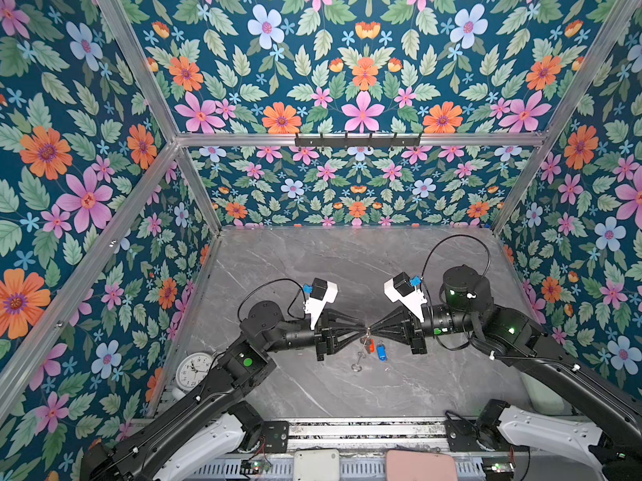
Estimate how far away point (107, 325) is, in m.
0.717
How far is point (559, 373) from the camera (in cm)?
43.6
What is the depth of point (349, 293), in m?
1.037
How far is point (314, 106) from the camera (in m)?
0.880
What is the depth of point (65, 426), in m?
0.606
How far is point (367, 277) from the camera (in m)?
1.086
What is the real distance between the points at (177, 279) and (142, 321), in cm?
20.6
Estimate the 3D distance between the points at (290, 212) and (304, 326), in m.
0.725
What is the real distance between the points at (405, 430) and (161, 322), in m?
0.789
